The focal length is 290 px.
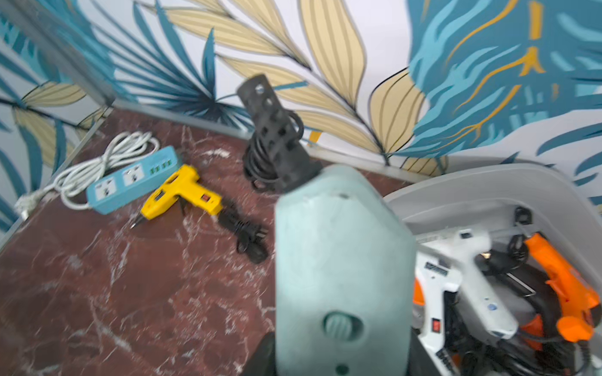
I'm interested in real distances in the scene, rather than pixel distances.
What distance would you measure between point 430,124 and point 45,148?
2.530 ft

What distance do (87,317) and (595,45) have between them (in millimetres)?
745

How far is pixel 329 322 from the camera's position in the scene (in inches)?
2.81

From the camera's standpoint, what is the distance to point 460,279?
35.6 cm

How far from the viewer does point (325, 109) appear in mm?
491

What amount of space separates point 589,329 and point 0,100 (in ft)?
3.137

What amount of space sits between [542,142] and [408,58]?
8.92 inches

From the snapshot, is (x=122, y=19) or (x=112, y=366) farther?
(x=122, y=19)

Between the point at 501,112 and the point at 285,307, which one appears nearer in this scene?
the point at 285,307

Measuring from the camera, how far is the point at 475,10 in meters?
0.277

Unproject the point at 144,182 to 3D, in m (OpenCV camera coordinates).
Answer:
(-0.277, -0.011, 0.561)

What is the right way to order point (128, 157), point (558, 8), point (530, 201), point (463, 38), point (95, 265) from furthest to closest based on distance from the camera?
point (128, 157)
point (95, 265)
point (530, 201)
point (463, 38)
point (558, 8)

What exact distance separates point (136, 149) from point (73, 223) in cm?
16.1

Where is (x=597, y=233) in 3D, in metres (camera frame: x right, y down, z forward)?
(0.402, 0.058, 0.346)

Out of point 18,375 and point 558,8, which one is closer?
point 558,8

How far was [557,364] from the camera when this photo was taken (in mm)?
320

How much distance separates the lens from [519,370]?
12.58 inches

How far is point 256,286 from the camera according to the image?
47.6cm

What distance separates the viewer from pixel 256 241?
499 mm

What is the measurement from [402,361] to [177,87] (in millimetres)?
637

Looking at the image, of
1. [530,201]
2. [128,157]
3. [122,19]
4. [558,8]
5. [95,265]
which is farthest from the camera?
[128,157]

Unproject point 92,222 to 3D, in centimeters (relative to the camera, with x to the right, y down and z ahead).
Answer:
(-37.0, 5.8, 57.5)

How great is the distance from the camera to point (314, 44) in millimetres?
394
